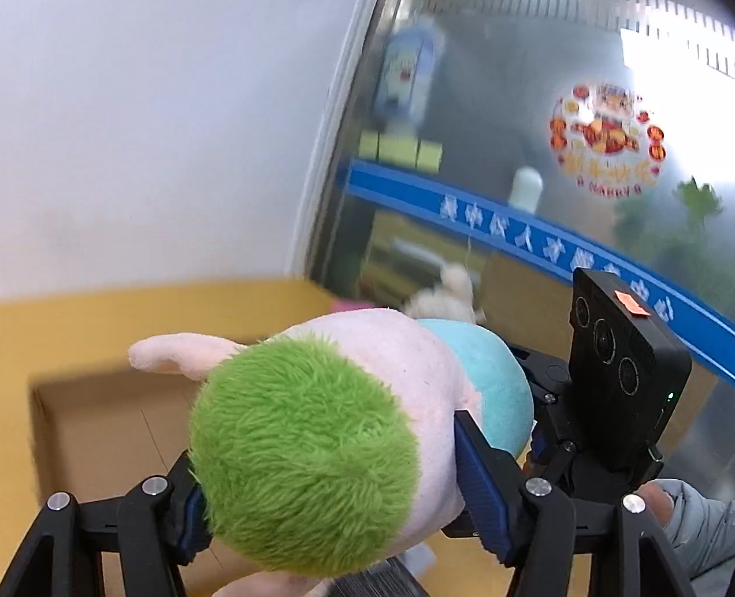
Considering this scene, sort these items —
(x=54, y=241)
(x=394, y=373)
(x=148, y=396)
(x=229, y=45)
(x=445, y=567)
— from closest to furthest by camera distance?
(x=394, y=373), (x=445, y=567), (x=148, y=396), (x=54, y=241), (x=229, y=45)

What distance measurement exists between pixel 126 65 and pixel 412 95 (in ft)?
2.67

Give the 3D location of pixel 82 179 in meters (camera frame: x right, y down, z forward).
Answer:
(-0.656, -0.291, 0.599)

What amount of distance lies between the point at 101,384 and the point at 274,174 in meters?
0.80

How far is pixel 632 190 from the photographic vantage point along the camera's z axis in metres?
0.62

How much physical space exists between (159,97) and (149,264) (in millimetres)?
448

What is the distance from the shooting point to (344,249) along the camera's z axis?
4.002ft

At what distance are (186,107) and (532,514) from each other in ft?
3.21

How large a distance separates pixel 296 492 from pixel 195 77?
96.4 centimetres

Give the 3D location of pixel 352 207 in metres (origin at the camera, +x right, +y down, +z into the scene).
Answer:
(-0.049, -0.307, 1.174)

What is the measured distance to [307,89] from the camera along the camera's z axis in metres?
0.95

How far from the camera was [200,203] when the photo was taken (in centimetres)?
87.6

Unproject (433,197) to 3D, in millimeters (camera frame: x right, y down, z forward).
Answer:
(188, -287, 977)

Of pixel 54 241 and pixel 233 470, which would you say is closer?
pixel 233 470

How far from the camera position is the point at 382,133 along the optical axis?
1.06 meters

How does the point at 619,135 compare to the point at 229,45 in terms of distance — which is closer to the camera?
the point at 619,135

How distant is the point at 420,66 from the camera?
934 millimetres

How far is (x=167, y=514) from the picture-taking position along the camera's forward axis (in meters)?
0.06

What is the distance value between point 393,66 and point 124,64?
2.665ft

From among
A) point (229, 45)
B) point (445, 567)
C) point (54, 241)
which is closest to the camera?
point (445, 567)

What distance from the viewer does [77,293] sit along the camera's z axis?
27.11 inches

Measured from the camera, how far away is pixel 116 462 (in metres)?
0.35

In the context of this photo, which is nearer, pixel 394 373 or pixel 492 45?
pixel 394 373
